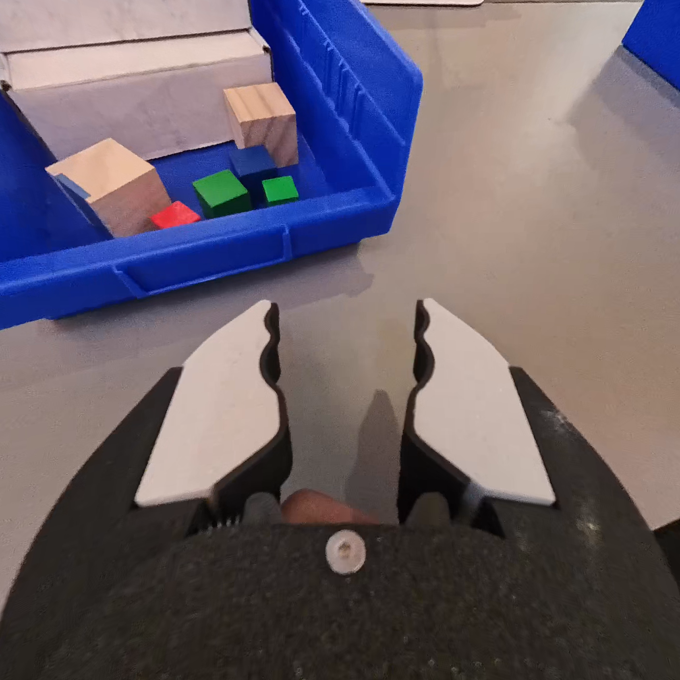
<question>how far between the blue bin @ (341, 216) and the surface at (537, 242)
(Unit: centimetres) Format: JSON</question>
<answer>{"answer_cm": 15.9}</answer>
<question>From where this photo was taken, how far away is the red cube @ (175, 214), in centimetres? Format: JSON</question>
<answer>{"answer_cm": 19.2}</answer>
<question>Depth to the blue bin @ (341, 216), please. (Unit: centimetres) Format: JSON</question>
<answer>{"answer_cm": 16.7}</answer>
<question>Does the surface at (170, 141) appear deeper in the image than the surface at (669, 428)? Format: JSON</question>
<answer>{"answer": true}</answer>
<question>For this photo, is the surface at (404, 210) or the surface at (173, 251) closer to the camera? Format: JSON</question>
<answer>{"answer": "surface at (173, 251)"}</answer>
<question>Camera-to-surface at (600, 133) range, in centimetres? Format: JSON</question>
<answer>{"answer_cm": 29.8}</answer>
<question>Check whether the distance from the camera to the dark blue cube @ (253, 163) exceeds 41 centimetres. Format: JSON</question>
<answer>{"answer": false}</answer>
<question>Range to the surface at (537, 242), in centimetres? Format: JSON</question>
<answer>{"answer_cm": 23.1}</answer>
